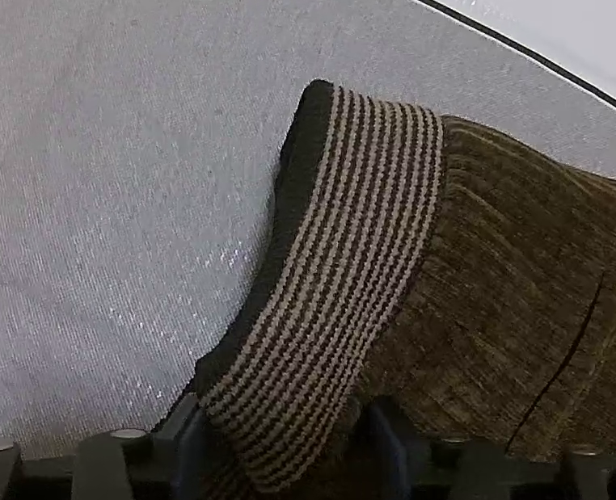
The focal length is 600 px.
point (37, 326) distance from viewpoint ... 0.206 m
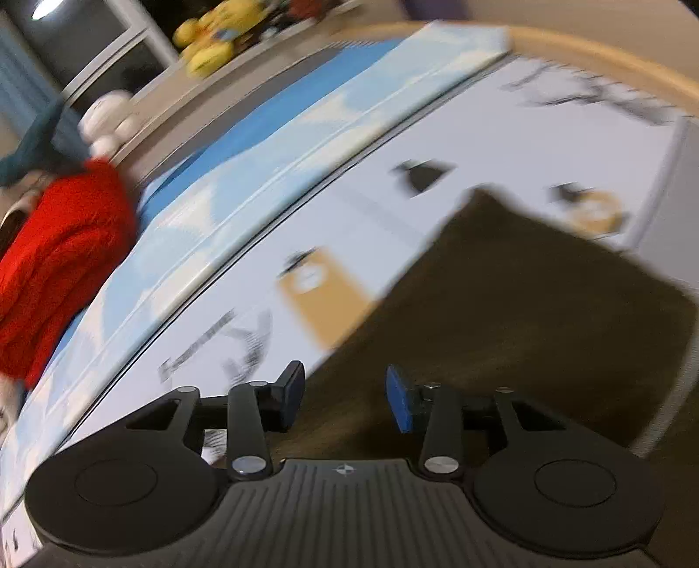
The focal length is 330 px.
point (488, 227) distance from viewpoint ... 0.237 m
